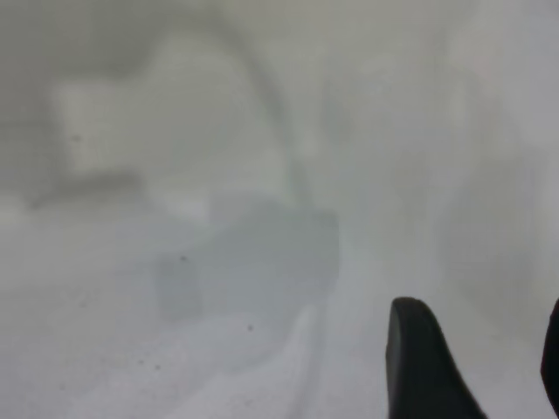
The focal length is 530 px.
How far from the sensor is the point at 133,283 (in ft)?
0.483

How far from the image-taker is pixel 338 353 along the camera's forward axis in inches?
7.75

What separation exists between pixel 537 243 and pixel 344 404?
11.9cm

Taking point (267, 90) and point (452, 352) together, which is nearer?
point (267, 90)

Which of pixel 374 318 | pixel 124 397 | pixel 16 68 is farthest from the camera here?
pixel 374 318

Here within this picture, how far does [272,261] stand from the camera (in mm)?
171

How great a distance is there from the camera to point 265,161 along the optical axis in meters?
0.161

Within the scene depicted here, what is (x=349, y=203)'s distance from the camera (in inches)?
7.19

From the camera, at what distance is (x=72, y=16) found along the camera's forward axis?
124 mm

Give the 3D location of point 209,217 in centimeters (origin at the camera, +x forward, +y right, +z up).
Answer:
(15.5, -2.2, -0.1)

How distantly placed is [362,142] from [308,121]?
2.3 cm

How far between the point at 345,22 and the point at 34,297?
0.385 feet

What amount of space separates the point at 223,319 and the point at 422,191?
8.8cm

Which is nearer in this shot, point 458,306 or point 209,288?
point 209,288

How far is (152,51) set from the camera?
0.136 meters

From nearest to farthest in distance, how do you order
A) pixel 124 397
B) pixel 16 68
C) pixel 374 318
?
pixel 16 68 → pixel 124 397 → pixel 374 318

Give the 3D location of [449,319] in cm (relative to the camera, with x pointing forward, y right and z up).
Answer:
(22.8, 6.9, -4.4)

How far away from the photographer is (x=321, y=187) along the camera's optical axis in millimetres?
175

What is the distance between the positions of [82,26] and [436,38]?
0.384 feet

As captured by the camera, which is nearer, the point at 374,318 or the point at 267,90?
the point at 267,90

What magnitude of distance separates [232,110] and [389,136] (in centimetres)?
6.1

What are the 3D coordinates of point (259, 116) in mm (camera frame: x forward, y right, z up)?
(156, -7, 29)

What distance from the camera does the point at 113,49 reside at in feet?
0.429
